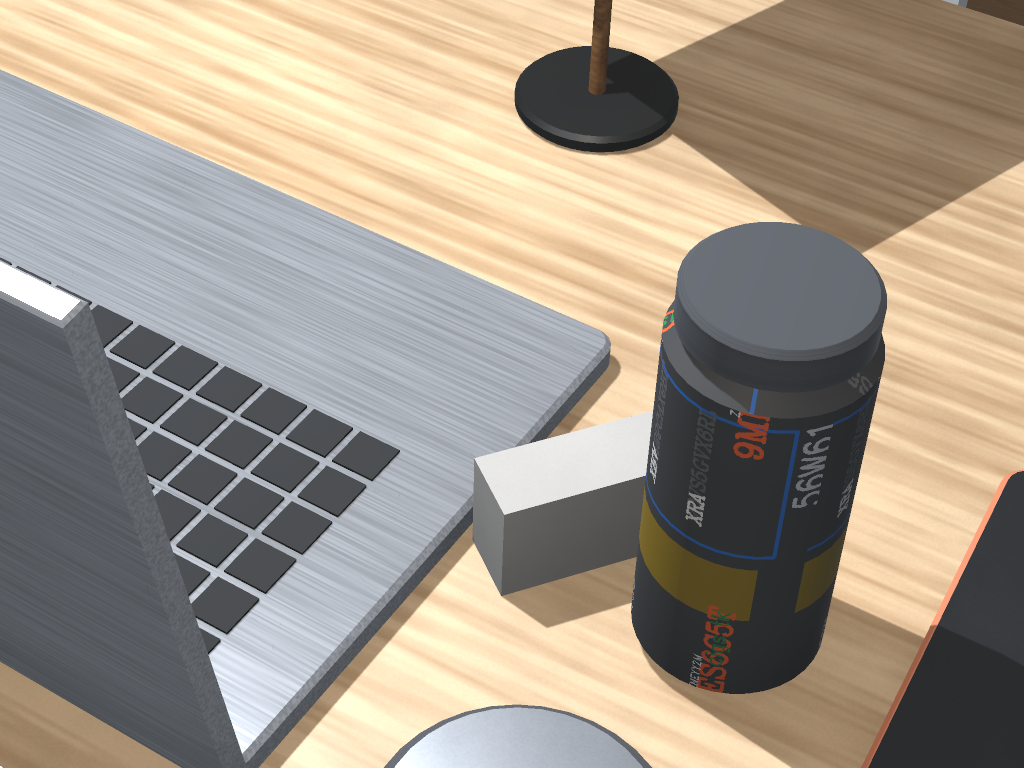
range the surface at column 113, row 574 to the jar at column 755, row 452:
17 cm.
viewer distance to the jar at column 755, row 452:
51 cm.
depth to the surface at column 881, row 238:
74 cm.
the block at column 561, row 503 or the surface at column 51, row 271 farther away:
The surface at column 51, row 271.
estimated depth of the surface at column 208, row 387:
66 cm.
the surface at column 245, row 746 depth estimate:
55 cm.
depth offset the surface at column 1007, row 516 relative to the surface at column 113, row 574:
16 cm.
the surface at column 115, row 361 z-depth:
66 cm.
